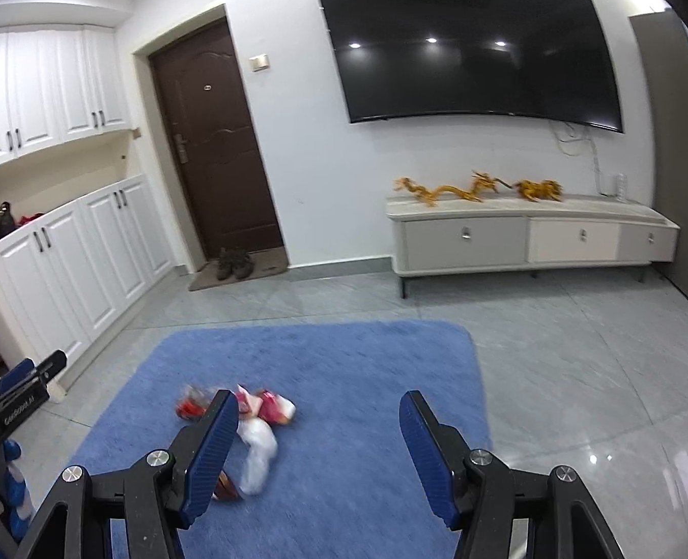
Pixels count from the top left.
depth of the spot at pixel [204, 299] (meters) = 1.87
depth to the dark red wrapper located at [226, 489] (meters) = 0.26
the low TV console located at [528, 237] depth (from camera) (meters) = 1.26
